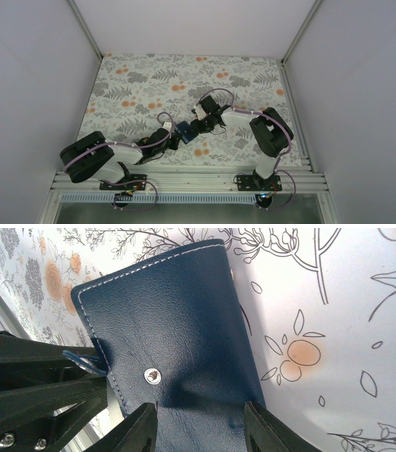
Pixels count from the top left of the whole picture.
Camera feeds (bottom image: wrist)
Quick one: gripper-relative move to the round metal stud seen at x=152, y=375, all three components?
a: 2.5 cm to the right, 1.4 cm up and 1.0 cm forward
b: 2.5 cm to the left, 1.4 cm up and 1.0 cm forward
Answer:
b
